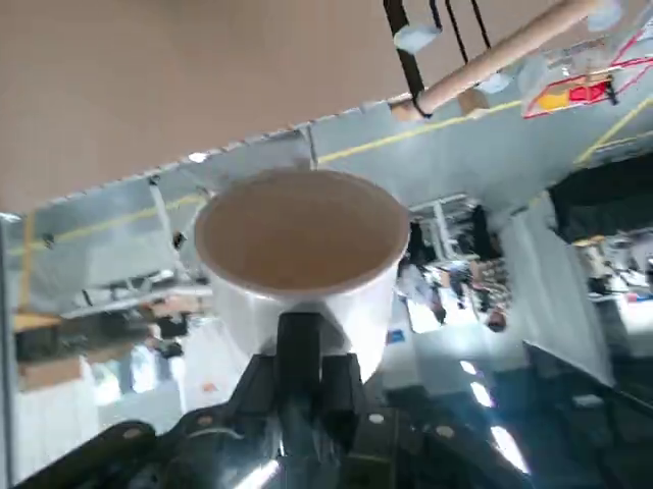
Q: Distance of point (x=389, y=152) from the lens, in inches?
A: 118.9in.
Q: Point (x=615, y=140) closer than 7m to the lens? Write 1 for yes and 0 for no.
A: 1
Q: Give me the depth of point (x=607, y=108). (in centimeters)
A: 301.8cm.
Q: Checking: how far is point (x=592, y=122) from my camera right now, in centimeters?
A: 324.0cm.
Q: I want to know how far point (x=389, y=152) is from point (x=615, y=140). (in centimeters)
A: 249.5cm.
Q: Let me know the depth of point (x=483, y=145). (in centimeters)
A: 328.1cm.
